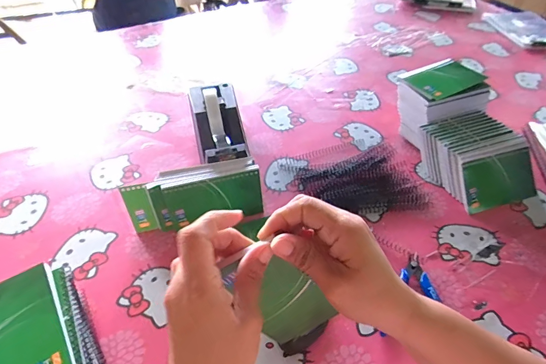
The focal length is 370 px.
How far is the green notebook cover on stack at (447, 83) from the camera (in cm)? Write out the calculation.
Endpoints: (398, 80), (486, 77)
Real size ~ 15.2 cm
Size in pixels = sqrt((486 - 398)**2 + (80 - 77)**2) = 88 px
Depth = focal length * real size / size in pixels = 370 * 15.2 / 88 = 63.9 cm
